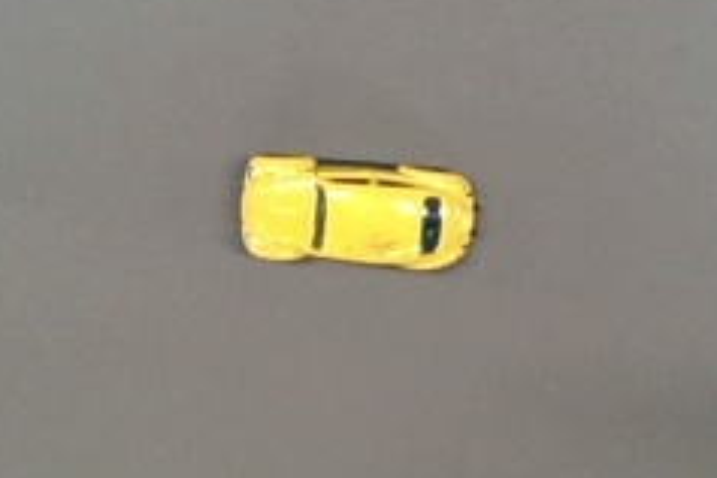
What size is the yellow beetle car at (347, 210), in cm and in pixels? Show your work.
True span: about 10.5 cm
Edge pixels: (242, 204), (474, 219)
Span in pixels = sqrt((474 - 242)^2 + (219 - 204)^2) = 232 px
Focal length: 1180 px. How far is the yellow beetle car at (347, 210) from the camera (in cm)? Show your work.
Distance = focal length * true span / span in pixels = 1180 * 10.5 / 232 = 53.4 cm
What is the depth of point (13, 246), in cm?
55.8
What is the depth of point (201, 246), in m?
0.557
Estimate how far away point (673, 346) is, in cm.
55.9
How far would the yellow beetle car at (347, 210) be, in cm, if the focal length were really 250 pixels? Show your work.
Distance = focal length * true span / span in pixels = 250 * 10.5 / 232 = 11.3 cm
